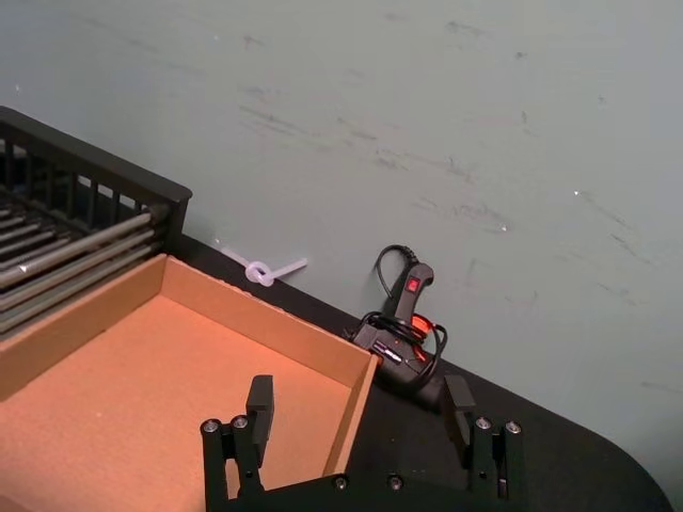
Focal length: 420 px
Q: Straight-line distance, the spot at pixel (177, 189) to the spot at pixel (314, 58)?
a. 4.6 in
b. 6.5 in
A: b. 6.5 in
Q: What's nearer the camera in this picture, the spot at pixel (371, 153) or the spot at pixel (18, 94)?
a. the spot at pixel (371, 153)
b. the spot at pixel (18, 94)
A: a. the spot at pixel (371, 153)
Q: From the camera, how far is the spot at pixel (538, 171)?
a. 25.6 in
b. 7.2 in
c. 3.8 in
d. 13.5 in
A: d. 13.5 in
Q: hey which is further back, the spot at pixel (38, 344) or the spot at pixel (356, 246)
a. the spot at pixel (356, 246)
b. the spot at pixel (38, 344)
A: a. the spot at pixel (356, 246)
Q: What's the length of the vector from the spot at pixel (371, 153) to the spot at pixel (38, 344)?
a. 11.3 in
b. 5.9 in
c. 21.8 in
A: a. 11.3 in
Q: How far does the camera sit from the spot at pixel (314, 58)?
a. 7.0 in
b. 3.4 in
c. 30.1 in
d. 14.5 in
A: d. 14.5 in
